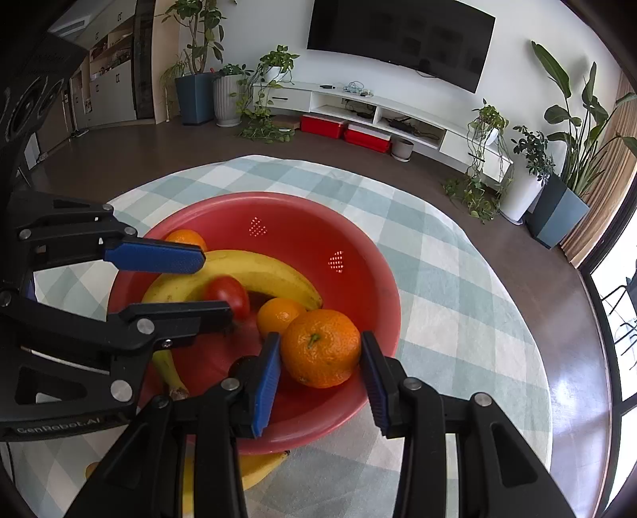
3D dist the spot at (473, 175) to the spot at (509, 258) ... 0.63 meters
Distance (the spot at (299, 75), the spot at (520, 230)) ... 2.22 meters
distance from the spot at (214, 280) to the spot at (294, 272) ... 0.07 meters
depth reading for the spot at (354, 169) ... 1.44 meters
